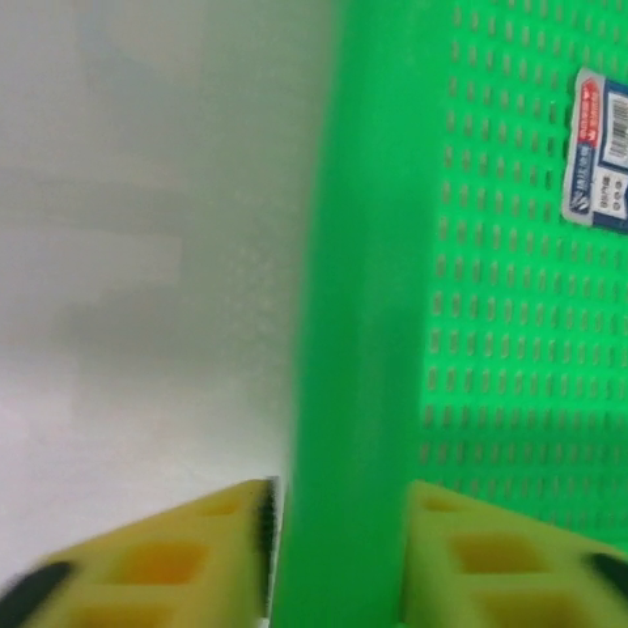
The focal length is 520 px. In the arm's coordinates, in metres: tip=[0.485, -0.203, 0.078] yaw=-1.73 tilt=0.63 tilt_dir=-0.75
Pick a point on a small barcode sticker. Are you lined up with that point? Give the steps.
Small barcode sticker: pixel (605, 151)
Where the gripper would land if lowered vertically: (329, 504)
Gap right in the picture ≈ 0.123 m
Gap up in the picture ≈ 0.097 m
Picture right, in the arm's axes = (cos(yaw), sin(yaw)) = (cos(-1.73), sin(-1.73)) = (-0.159, -0.987)
Picture up, in the arm's axes = (-sin(yaw), cos(yaw)) = (0.987, -0.159)
Move = gap right × picture right + gap up × picture up = 0.123 × (-0.159, -0.987) + 0.097 × (0.987, -0.159) = (0.076, -0.137) m
Target = tip + move = (0.485, -0.203) + (0.076, -0.137) = (0.561, -0.340) m
Length of the move = √(0.076² + (-0.137)²) = 0.157 m
Lined up (within 0.02 m)? 0.157 ≥ 0.02, so no
